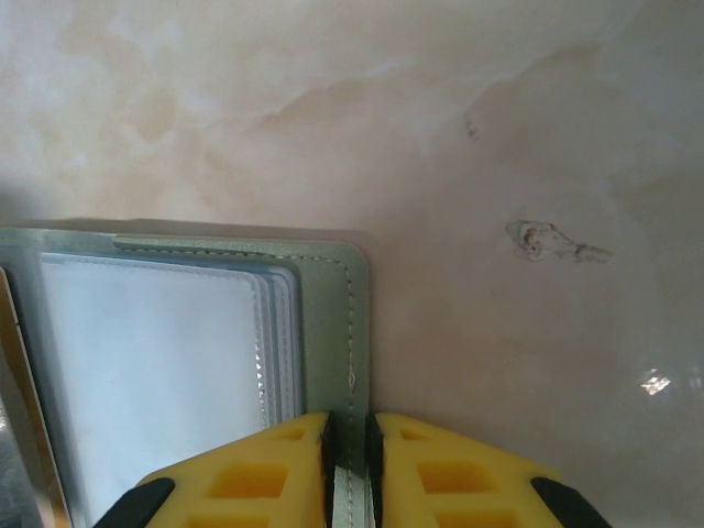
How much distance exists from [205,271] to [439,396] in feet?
0.181

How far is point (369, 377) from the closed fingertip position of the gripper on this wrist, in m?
0.013

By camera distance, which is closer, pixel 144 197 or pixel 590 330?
pixel 590 330

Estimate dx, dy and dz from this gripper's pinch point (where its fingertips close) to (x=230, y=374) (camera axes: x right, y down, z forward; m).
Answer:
(-0.028, -0.012, 0.003)

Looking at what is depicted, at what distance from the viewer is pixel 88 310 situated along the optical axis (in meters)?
0.104

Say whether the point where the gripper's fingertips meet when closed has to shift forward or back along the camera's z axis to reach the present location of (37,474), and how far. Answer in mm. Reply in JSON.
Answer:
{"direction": "forward", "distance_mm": 25}

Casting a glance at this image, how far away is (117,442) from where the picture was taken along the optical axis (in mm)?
114

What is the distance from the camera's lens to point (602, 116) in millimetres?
67

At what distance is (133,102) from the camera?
0.091m

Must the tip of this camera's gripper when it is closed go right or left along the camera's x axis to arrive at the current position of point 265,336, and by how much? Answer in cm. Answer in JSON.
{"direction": "left", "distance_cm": 1.9}

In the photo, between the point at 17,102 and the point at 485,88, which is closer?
the point at 485,88

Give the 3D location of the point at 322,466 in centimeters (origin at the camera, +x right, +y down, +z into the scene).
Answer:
(-0.6, 3.7, 8.1)

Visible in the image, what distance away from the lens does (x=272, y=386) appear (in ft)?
0.308

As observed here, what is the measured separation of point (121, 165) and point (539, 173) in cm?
8.7

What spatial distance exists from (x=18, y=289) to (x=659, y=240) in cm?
14.0

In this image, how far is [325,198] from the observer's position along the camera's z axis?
0.275 ft

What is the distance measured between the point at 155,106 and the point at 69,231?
0.039 m

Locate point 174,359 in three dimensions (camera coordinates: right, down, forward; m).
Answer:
(-0.041, 0.021, 0.100)

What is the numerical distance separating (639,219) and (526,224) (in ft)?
0.056

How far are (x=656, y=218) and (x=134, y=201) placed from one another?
0.102m

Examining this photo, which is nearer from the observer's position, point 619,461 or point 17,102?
point 619,461

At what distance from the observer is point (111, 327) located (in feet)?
0.339

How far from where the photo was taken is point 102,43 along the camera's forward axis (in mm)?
90

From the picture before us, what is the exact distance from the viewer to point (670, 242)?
0.068 metres

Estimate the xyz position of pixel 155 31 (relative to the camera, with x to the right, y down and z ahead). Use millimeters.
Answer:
(-39, -47, 85)
